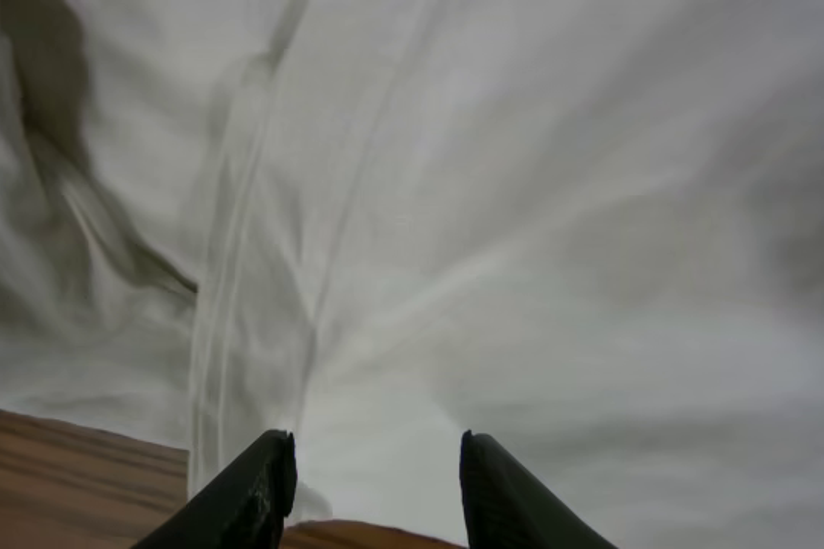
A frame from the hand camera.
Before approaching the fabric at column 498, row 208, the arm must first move 0.03 metres to the right and 0.03 metres up.
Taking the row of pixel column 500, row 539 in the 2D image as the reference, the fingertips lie above it.
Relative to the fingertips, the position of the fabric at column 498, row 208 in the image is higher.
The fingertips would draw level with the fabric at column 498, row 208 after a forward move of 0.06 metres.
